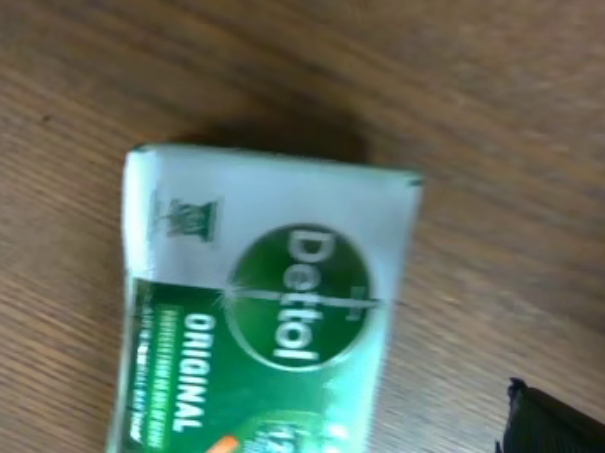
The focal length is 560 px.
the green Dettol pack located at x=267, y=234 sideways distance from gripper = right by 0.6 cm
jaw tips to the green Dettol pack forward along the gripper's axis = 2.2 cm
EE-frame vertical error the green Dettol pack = up by 2.5 cm
